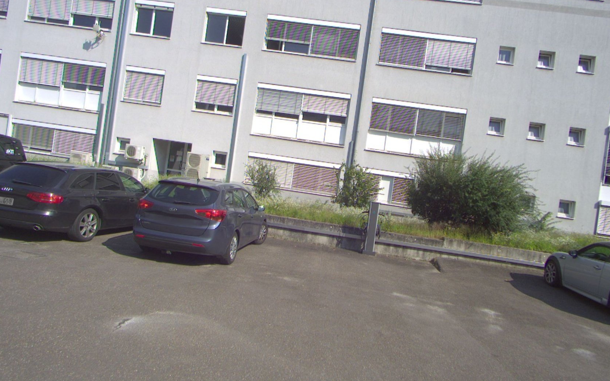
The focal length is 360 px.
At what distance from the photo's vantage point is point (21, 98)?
686 inches

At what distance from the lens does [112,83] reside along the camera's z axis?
16.9 m

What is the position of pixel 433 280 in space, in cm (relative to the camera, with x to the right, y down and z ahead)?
(288, 194, 809)

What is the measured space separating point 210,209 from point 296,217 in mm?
5458

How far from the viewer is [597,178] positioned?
15.6 metres

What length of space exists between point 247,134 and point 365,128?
17.6ft

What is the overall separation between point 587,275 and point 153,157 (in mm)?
16496

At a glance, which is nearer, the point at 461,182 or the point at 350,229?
the point at 350,229

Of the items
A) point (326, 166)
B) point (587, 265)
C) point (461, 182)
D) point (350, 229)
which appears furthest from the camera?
point (326, 166)

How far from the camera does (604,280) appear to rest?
7038mm

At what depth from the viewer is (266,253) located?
8.47 meters

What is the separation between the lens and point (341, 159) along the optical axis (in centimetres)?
1629

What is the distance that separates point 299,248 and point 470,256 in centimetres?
506

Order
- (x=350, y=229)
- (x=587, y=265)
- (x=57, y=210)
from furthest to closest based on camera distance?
(x=350, y=229), (x=587, y=265), (x=57, y=210)

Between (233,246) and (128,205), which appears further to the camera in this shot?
(128,205)

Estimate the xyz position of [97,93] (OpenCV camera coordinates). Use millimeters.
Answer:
(-9843, -4427, 17175)

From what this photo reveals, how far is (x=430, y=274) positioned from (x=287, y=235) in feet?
13.8

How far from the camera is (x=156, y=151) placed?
56.9 feet

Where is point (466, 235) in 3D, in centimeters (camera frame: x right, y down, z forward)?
(536, 144, 1199)

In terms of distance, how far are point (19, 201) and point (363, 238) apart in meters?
8.11

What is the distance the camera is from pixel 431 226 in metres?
11.1

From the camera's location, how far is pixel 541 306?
696cm

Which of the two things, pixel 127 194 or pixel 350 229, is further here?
pixel 350 229
